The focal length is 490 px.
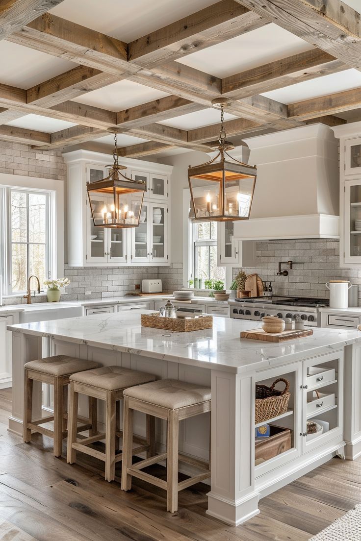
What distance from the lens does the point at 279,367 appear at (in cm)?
300

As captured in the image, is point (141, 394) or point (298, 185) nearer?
point (141, 394)

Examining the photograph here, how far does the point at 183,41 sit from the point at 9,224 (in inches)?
151

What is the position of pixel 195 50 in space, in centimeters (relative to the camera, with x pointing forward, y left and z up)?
(308, -9, 137)

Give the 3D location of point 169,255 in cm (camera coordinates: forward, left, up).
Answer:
(753, 17, 24)

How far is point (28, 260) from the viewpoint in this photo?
249 inches

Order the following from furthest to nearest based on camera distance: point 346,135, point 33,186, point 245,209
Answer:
point 33,186 > point 346,135 > point 245,209

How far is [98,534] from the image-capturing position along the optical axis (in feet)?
8.37

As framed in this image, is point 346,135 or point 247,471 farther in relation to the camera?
point 346,135

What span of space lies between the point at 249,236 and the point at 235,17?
3.34 meters

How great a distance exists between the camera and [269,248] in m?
6.31

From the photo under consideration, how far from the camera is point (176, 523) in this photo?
266 cm

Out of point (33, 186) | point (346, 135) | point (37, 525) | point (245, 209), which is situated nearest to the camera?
point (37, 525)

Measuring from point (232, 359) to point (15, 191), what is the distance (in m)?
4.40

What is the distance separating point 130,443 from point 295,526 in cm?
106

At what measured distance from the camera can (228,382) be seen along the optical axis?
266 cm

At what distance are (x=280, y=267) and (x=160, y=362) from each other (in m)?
3.14

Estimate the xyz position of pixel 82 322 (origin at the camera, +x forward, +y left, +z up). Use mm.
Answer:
(4340, 866, -456)

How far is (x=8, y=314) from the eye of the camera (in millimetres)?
5531

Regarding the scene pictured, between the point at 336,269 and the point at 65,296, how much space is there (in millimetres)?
3480

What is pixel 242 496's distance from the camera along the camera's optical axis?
2697 mm

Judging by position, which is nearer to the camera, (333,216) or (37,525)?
(37,525)

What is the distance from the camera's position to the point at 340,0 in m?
2.78
